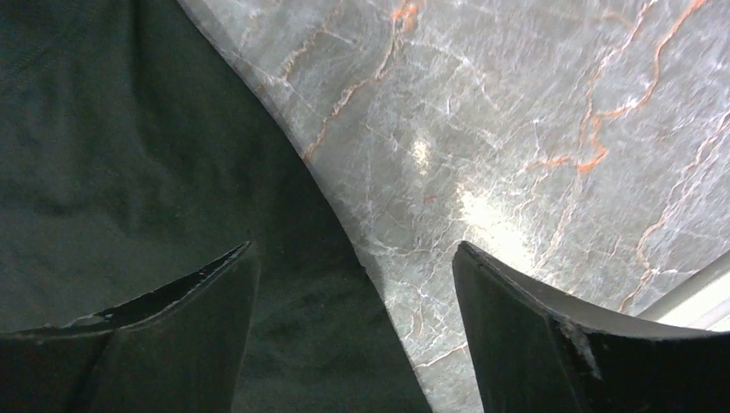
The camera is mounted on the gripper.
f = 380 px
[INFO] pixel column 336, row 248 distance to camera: 17.3cm
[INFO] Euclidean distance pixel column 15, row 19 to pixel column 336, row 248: 16.1cm
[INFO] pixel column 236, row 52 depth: 15.8cm
